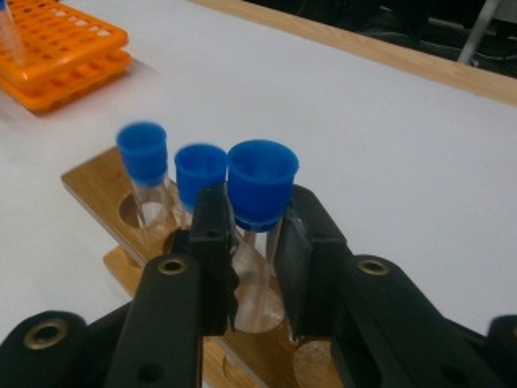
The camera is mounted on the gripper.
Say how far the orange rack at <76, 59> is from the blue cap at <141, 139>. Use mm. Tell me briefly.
I get 268 mm.
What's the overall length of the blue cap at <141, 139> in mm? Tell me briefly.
My estimate is 21 mm.
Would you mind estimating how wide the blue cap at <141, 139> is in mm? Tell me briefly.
I'd put it at 14 mm.
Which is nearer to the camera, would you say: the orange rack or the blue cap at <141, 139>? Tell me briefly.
The blue cap, it seems.
